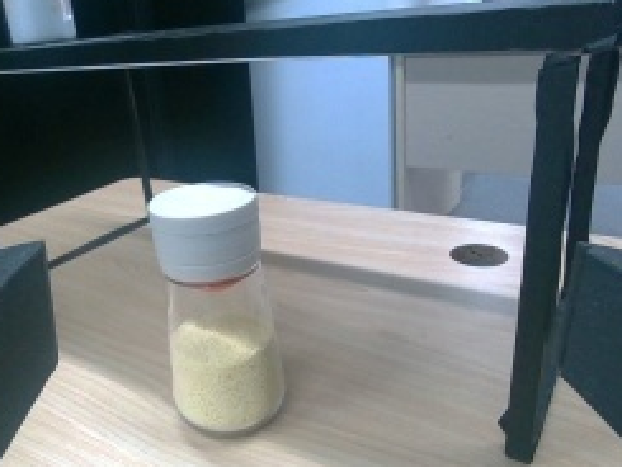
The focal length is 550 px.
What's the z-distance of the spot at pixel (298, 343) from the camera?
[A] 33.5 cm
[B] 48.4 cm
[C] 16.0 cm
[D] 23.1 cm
[B] 48.4 cm
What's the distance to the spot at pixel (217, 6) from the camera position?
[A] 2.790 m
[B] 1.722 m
[B] 1.722 m
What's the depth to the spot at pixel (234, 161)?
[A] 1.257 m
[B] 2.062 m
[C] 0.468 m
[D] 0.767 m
[B] 2.062 m
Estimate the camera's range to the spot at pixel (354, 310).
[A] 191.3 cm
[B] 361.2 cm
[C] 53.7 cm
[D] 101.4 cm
[C] 53.7 cm
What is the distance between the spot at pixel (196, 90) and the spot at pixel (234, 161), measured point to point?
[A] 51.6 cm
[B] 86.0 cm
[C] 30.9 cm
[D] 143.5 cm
[C] 30.9 cm
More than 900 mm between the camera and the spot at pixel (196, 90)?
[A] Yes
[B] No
[A] Yes
